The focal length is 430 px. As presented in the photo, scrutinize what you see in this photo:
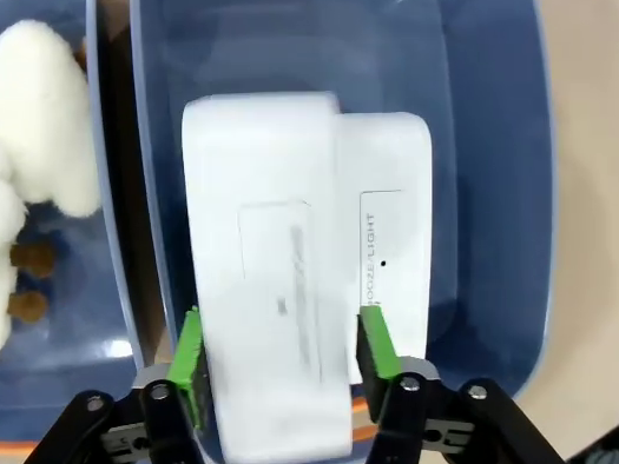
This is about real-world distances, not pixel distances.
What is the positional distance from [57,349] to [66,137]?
136 millimetres

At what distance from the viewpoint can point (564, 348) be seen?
36.4 cm

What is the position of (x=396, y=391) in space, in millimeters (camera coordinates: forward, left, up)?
(105, -23, -41)

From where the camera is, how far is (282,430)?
0.513 ft

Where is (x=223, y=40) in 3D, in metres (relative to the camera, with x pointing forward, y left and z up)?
(0.221, 0.048, 0.108)

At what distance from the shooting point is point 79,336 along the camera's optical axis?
228mm

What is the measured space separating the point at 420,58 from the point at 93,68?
0.205 m

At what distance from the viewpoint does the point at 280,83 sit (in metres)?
0.237

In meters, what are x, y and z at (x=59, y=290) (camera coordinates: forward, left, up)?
(0.220, 0.146, -0.035)

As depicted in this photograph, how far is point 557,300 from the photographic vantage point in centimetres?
34.8

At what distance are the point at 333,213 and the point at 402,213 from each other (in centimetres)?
5.6

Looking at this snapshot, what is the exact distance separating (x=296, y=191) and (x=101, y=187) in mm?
69

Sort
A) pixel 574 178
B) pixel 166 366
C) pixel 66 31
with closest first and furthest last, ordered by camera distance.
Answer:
pixel 166 366, pixel 66 31, pixel 574 178

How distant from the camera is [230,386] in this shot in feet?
0.487

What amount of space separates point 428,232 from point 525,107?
96 mm

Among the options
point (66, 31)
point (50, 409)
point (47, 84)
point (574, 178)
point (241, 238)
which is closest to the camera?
point (241, 238)

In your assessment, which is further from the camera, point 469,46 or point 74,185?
point 469,46

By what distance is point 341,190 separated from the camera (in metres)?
0.176

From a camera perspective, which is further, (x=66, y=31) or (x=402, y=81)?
(x=402, y=81)

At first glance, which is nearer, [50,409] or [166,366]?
[166,366]

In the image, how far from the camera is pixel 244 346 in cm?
14.6

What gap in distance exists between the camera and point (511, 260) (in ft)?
0.786

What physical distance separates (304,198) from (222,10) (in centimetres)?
14.8
